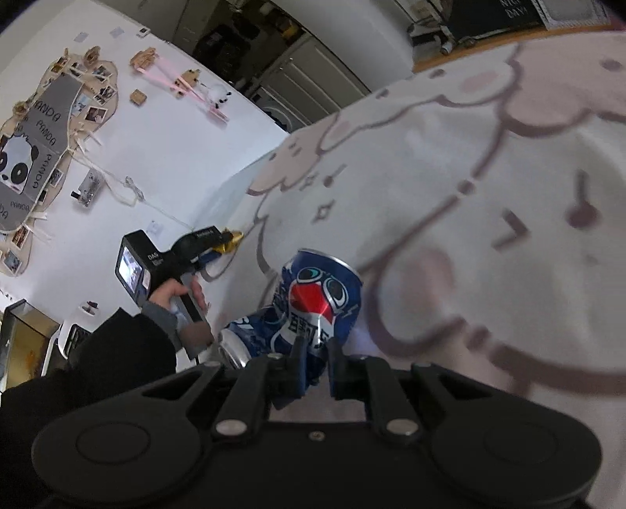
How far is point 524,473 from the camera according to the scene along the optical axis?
0.112 ft

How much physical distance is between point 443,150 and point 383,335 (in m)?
0.17

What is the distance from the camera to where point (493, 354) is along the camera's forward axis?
0.408 ft

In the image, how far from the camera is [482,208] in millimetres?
170

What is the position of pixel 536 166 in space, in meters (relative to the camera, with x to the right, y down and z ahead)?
(0.145, -0.071, 0.147)

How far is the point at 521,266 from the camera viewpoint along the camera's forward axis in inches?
5.24

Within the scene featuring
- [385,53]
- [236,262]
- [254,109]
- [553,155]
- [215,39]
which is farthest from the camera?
[215,39]

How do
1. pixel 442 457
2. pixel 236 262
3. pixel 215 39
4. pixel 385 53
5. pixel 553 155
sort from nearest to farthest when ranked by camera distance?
pixel 442 457
pixel 553 155
pixel 236 262
pixel 385 53
pixel 215 39

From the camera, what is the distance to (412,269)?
0.635 ft

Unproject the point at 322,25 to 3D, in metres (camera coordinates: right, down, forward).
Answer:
(0.019, -1.708, 1.485)

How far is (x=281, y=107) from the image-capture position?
2.53 meters

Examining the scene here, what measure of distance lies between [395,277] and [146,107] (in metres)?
1.15

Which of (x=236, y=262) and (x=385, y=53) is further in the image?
(x=385, y=53)

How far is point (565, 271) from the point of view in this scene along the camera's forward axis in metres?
0.11

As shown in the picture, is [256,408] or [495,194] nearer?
[256,408]

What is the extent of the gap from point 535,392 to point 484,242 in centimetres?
9.5

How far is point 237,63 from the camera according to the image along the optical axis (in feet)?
8.47

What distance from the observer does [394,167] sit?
26.7 centimetres

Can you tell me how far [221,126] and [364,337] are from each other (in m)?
1.14

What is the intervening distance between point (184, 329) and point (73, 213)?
845 mm

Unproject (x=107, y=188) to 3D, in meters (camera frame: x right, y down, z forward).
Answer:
(-0.762, -0.299, 0.814)

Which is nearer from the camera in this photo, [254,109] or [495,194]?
[495,194]

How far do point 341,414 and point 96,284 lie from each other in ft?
3.42
